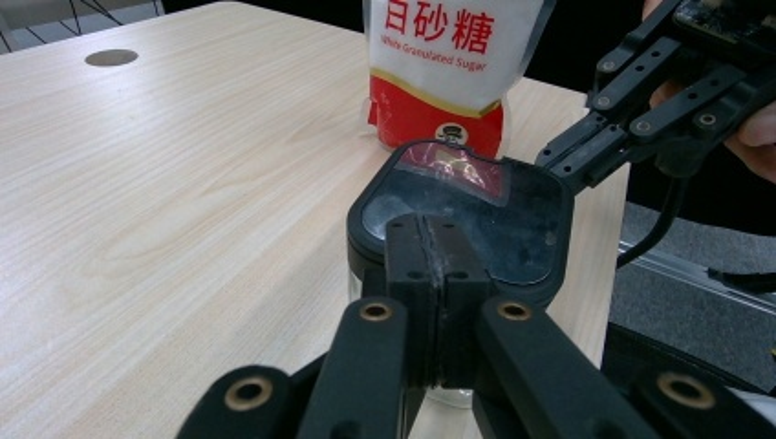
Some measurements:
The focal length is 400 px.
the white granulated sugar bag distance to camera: 9.8in
